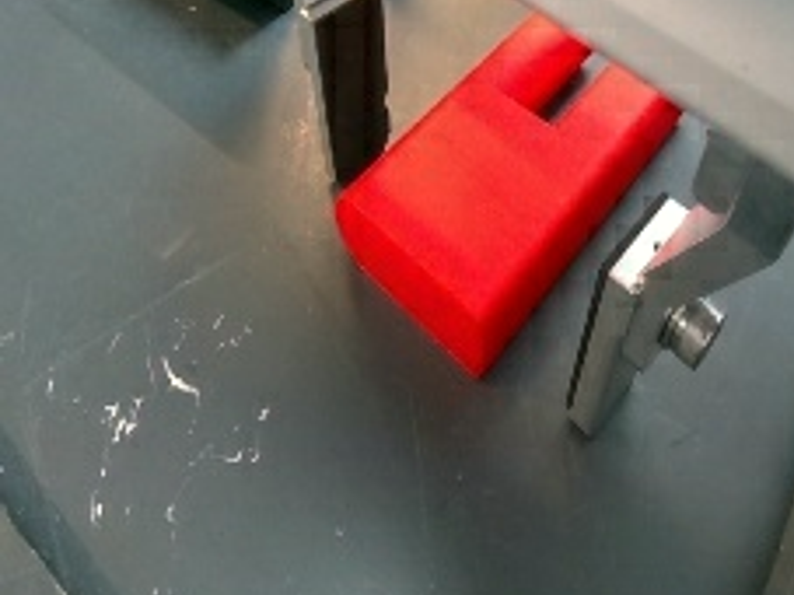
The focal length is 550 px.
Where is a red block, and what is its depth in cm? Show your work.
Pixel: (466, 222)
Endpoints: (420, 119), (579, 245)
Span in the image = √((579 − 420)² + (245 − 119)²) = 203 px
Physical span ≈ 5.0 cm
Depth = focal length × physical span ÷ span in the image = 550 × 5.0 ÷ 203 = 13.5 cm
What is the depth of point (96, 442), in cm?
13.4
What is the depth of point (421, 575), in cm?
11.7
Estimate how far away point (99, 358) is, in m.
0.145
